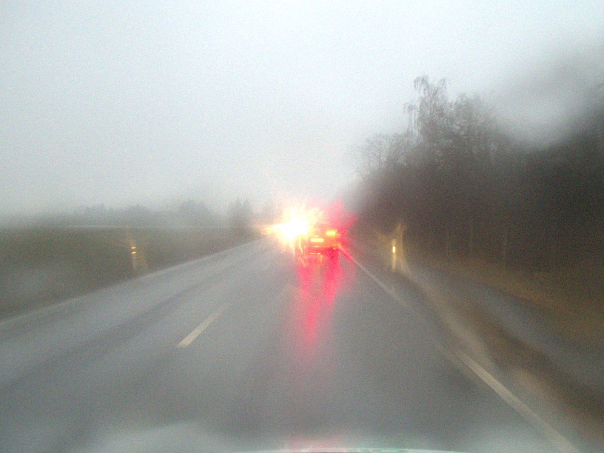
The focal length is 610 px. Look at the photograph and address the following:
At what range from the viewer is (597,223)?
17.9 m

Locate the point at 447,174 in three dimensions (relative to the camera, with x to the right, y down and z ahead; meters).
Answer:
(7.26, -2.44, 30.05)

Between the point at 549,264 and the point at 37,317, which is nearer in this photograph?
the point at 37,317

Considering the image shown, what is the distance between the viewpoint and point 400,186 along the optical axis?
5171 cm

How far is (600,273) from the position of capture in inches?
715

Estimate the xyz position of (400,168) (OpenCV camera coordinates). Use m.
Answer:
(8.44, -4.78, 51.99)

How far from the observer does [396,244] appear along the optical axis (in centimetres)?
2039

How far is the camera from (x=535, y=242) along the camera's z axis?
22251 mm

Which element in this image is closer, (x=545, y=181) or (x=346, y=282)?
(x=545, y=181)

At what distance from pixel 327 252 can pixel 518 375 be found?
1730cm

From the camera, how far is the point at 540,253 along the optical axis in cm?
2228

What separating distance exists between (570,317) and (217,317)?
7196mm

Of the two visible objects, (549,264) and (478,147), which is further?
(478,147)

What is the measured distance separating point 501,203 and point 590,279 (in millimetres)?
8609

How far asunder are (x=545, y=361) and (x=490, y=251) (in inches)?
822

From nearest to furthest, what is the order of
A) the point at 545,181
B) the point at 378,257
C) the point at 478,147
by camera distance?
the point at 545,181 → the point at 378,257 → the point at 478,147

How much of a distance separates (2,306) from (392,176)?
139 feet

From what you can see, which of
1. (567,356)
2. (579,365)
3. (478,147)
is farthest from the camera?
(478,147)

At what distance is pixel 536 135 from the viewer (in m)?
21.1

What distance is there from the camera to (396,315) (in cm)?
2026

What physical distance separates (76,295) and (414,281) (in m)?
9.34

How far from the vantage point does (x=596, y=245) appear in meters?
16.4

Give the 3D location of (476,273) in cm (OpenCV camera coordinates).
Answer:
(623, 159, 2154)
